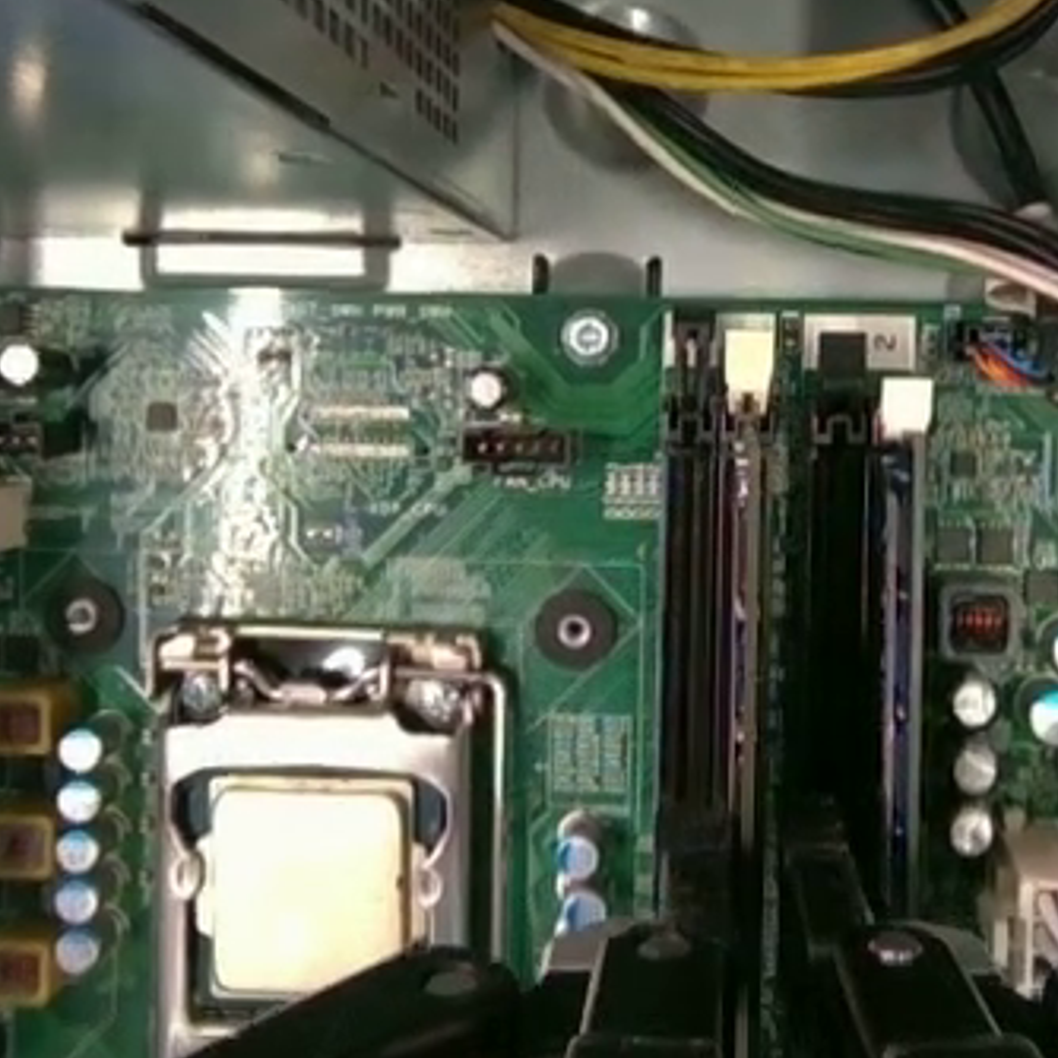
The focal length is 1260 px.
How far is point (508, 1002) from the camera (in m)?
0.101
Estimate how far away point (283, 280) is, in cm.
19.2
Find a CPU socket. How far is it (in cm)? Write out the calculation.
Location: (337, 758)
Endpoints: (159, 842), (502, 842)
Size in pixels = 502 - 159 = 343 px
Actual size ≈ 5.0 cm
Depth = focal length * actual size / size in pixels = 1260 * 5.0 / 343 = 18.4 cm
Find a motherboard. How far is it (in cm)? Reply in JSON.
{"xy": [166, 657], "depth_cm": 18.4}
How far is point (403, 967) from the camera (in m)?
0.104
